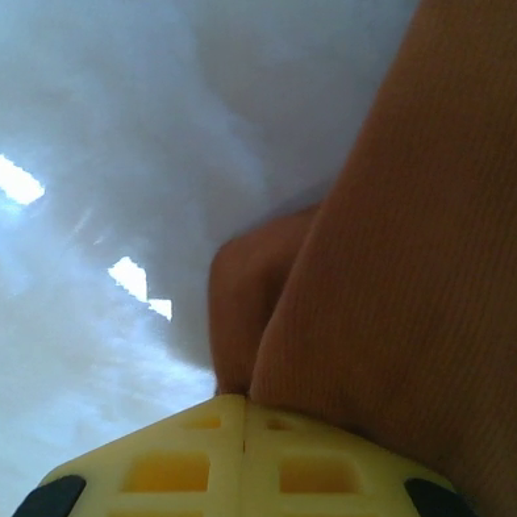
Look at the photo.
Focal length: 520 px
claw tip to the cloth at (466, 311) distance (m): 0.044
